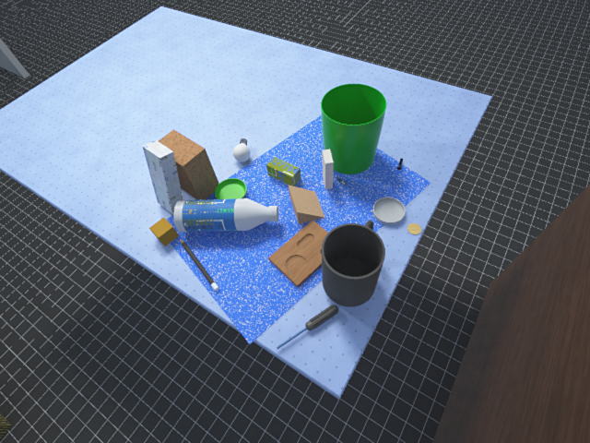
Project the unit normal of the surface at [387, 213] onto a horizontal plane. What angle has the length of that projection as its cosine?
90 degrees

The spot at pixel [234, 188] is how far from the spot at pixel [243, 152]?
83 mm

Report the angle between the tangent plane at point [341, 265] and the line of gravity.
89 degrees

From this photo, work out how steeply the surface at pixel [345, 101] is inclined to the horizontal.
88 degrees

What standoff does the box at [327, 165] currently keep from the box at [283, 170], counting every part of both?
45 mm

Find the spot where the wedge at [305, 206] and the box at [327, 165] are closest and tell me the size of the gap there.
21 mm

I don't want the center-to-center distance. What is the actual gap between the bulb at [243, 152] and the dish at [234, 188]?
49 mm

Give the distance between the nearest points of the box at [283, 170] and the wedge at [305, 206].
24 mm

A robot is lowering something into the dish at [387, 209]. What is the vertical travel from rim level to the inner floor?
8 mm

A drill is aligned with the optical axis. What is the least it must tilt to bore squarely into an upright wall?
56 degrees

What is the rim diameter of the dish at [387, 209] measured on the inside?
56 mm

